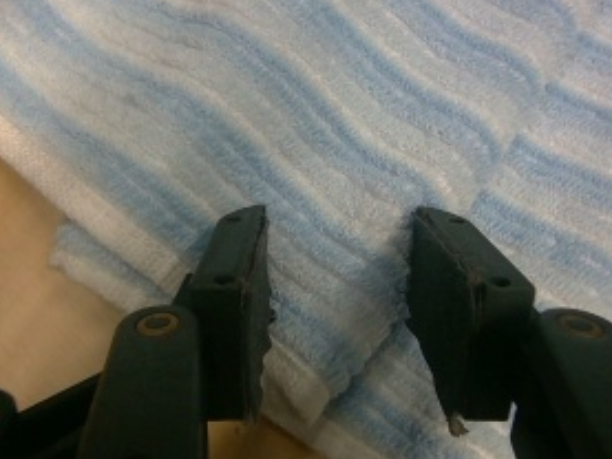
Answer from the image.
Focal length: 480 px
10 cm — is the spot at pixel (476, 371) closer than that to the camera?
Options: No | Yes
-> Yes
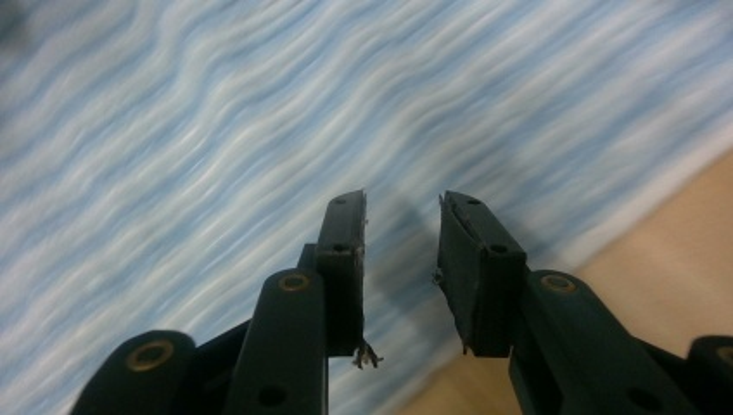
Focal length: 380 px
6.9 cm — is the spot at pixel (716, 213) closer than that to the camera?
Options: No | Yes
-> No
